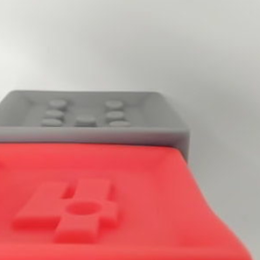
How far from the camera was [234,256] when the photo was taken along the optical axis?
73 millimetres

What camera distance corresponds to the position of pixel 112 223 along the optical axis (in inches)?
3.22

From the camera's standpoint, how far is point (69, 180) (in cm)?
9.9

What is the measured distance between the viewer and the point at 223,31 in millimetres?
164

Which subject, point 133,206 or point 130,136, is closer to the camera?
point 133,206

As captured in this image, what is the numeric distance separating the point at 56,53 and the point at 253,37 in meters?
0.07

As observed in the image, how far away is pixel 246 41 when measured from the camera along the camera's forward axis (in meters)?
0.17

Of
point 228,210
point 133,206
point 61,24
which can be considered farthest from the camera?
point 228,210

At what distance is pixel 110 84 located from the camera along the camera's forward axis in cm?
16.4

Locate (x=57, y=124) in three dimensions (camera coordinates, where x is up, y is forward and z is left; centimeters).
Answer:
(0.1, 11.9, 2.0)

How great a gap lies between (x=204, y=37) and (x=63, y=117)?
64mm

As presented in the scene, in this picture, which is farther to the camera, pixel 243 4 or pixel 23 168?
pixel 243 4

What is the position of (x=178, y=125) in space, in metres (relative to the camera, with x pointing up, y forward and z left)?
(0.001, 0.121, -0.013)

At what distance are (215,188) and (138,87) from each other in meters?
0.05

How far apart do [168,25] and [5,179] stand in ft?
0.29

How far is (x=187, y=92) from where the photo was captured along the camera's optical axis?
0.17 m

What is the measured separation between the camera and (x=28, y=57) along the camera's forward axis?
0.520ft
